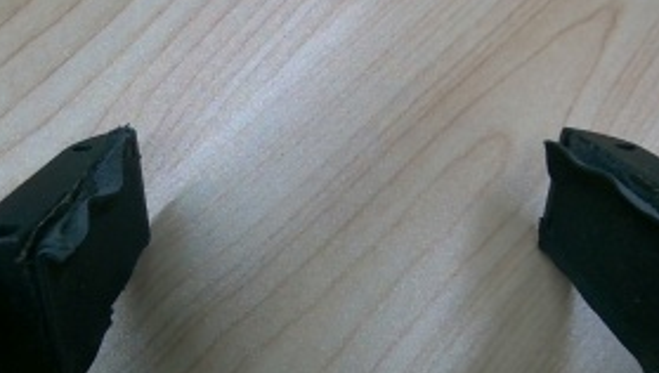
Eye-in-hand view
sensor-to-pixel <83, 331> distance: 67 millimeters
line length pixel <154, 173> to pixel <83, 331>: 44 millimeters
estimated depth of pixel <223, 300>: 95 millimeters
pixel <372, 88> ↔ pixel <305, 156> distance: 23 millimeters
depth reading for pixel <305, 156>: 108 millimeters
